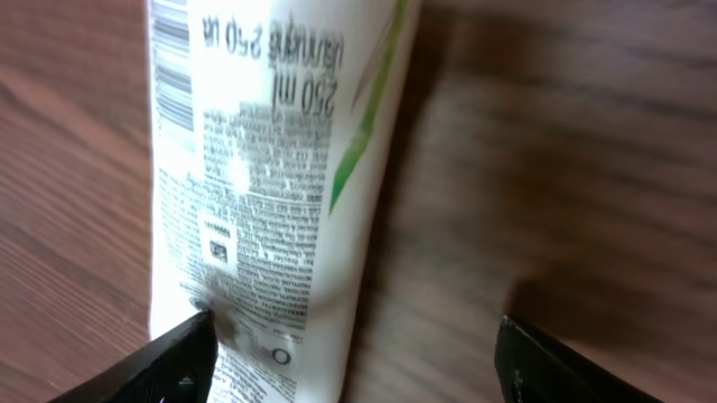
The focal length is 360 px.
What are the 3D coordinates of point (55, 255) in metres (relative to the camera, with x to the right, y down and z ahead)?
(-0.133, 0.025, 0.160)

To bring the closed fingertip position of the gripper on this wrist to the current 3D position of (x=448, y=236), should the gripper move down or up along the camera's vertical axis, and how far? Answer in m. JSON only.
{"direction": "up", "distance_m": 0.025}

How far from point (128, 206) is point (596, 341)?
16.0 cm

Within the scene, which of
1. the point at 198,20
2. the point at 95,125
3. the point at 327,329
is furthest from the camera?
the point at 95,125

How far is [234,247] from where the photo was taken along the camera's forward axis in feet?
0.289

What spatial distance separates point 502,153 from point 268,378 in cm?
8.8

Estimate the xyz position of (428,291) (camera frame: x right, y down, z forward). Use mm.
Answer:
(22, 27, 107)

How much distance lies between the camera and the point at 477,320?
0.104 meters

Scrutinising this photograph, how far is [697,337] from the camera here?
0.287ft

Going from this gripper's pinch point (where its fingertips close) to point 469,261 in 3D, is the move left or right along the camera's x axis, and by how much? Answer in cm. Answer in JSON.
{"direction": "right", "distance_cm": 3.2}

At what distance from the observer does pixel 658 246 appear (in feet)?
0.278

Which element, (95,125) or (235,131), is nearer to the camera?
(235,131)

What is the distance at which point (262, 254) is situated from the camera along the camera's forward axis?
0.285 feet

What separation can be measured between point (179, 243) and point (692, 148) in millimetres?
123

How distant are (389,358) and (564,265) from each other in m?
0.060

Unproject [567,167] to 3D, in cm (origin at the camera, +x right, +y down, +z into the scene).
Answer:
(5.1, -0.8, 8.6)

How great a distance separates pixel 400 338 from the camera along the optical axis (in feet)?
0.376

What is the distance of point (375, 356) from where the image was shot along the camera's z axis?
0.119m

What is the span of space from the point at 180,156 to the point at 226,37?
0.031 metres

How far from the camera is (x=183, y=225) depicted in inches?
3.65

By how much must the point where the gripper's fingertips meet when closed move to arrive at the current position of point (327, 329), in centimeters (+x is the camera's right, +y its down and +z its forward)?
(-0.7, 0.0, 0.4)

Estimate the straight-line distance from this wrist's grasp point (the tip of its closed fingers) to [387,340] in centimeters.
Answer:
2.6

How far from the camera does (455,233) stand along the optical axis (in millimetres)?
99

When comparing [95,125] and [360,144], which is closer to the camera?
[360,144]

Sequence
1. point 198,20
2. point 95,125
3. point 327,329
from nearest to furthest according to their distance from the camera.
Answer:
point 198,20
point 327,329
point 95,125

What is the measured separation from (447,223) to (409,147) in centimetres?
2.3
